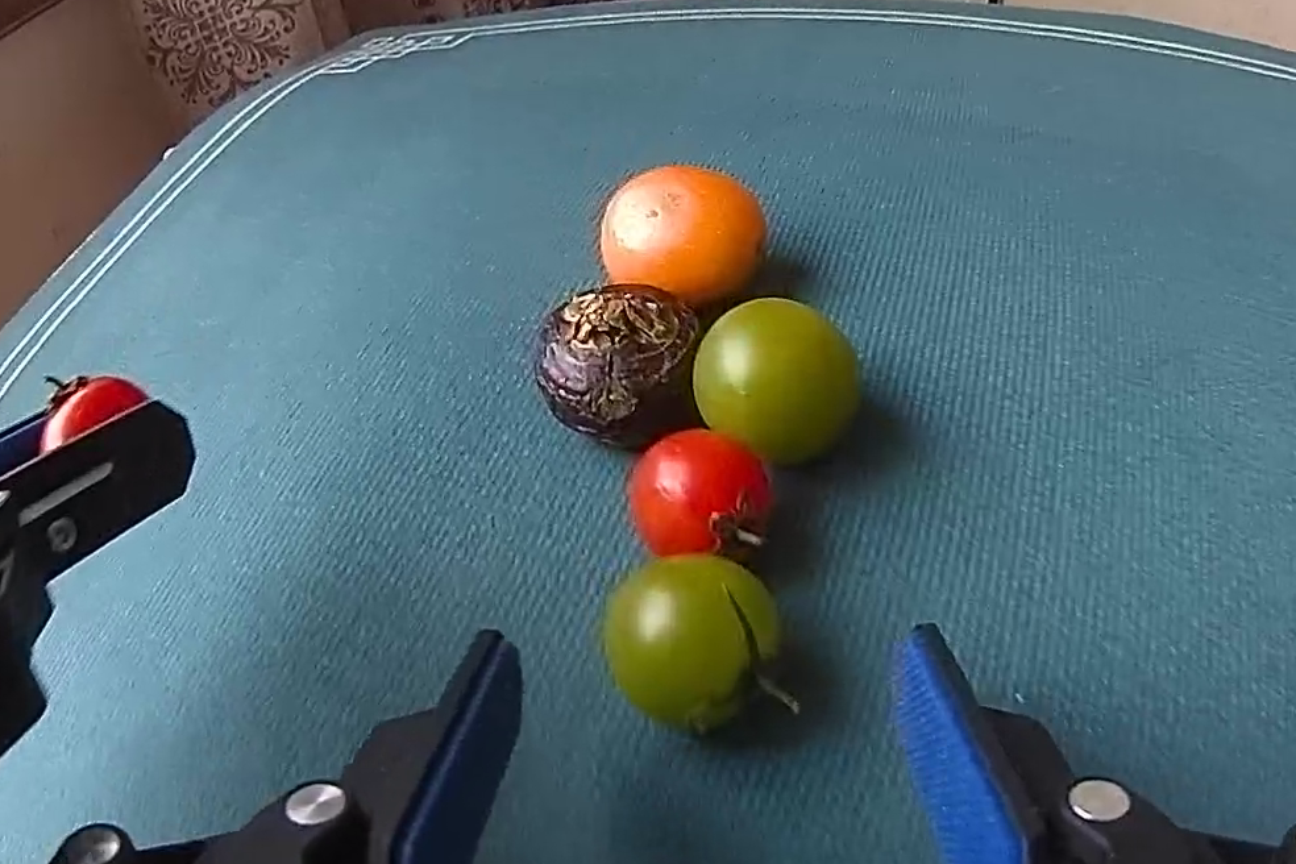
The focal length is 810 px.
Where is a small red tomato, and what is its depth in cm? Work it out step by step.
Location: (697, 490)
Opposite edges: (628, 495), (771, 486)
Apparent size = √((771 − 628)² + (495 − 486)²) = 143 px
Physical size ≈ 2.7 cm
Depth = focal length × physical size / apparent size = 810 × 2.7 / 143 = 15.3 cm
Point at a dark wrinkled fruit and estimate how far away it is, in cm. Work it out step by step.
Location: (617, 348)
Opposite edges: (609, 443), (620, 285)
Apparent size = √((620 − 609)² + (443 − 285)²) = 158 px
Physical size ≈ 3.6 cm
Depth = focal length × physical size / apparent size = 810 × 3.6 / 158 = 18.5 cm
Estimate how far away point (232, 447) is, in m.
0.196
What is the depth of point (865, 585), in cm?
15.3
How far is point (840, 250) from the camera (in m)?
0.220
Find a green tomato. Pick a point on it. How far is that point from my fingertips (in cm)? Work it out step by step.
Where the fingertips would meet: at (715, 660), depth ≈ 12.9 cm
Green tomato: at (777, 378), depth ≈ 15.6 cm
Forward = object depth − fingertip depth = 15.6 − 12.9 = 2.7 cm
Right of the fingertips ≈ 1.2 cm
Down from the fingertips ≈ -4.8 cm
Total distance = √(forward² + right² + down²) = √(2.7² + 1.2² + (-4.8)²) = 5.6 cm
